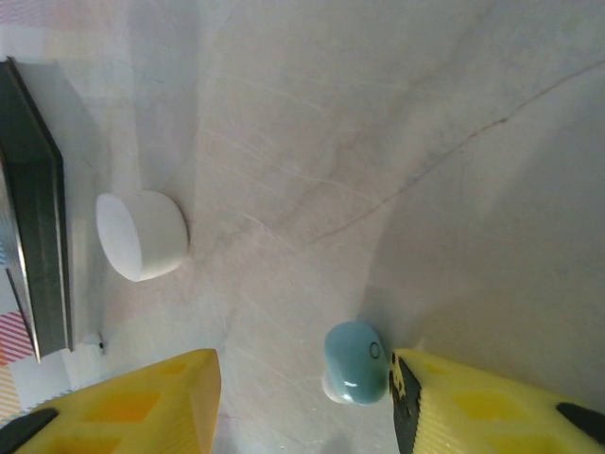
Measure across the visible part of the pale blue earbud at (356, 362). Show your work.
True size ≈ 2.1 cm
Endpoints: (355, 403), (358, 320)
Size in pixels = √((358 − 355)² + (403 − 320)²) = 83 px
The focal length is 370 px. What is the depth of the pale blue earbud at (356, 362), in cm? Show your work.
Distance from the camera = focal length × true size / size in pixels = 370 × 2.1 / 83 = 9.4 cm
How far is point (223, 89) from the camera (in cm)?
12.8
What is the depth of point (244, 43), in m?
0.115
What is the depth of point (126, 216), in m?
0.157
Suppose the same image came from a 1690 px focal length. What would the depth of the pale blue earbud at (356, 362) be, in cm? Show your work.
Distance from the camera = focal length × true size / size in pixels = 1690 × 2.1 / 83 = 42.8 cm
